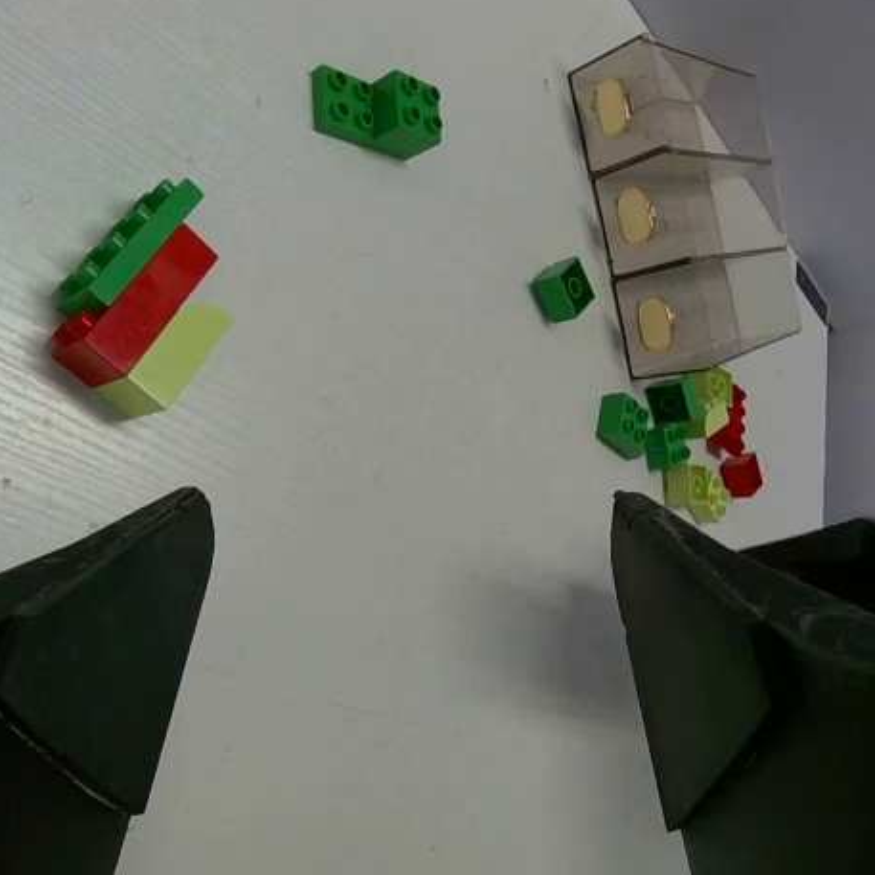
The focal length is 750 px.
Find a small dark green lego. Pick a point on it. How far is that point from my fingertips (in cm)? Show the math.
Where the fingertips would meet: at (408, 507), depth ≈ 14.9 cm
Small dark green lego: at (561, 290), depth ≈ 48.5 cm
Ahead = object depth − fingertip depth = 48.5 − 14.9 = 33.6 cm
Right of the fingertips ≈ 8.7 cm
Down from the fingertips ≈ -10.2 cm
Distance = √(ahead² + right² + down²) = √(33.6² + 8.7² + (-10.2)²) = 36.2 cm
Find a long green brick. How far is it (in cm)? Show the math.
Location: (133, 242)
Edges: (66, 314), (190, 181)
Apparent span = √((190 − 66)² + (314 − 181)²) = 182 px
Actual span ≈ 6.9 cm
Depth = focal length × actual span / apparent span = 750 × 6.9 / 182 = 28.4 cm
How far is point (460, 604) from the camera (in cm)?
41.8
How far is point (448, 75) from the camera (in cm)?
45.9
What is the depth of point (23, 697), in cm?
8.3
